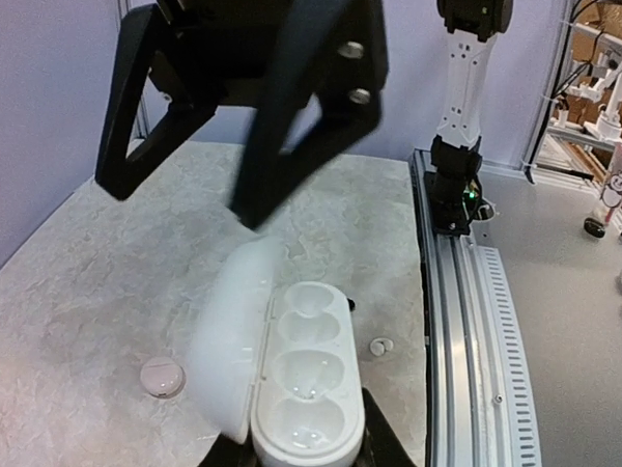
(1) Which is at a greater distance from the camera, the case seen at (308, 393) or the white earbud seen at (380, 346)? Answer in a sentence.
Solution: Given the case seen at (308, 393) and the white earbud seen at (380, 346), the farther one from the lens is the white earbud.
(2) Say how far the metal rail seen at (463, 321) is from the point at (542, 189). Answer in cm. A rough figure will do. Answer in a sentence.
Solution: Measured in 3D, the distance from the metal rail seen at (463, 321) to the point at (542, 189) is 49 cm.
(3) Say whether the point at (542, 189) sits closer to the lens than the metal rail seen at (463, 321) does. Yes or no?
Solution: No.
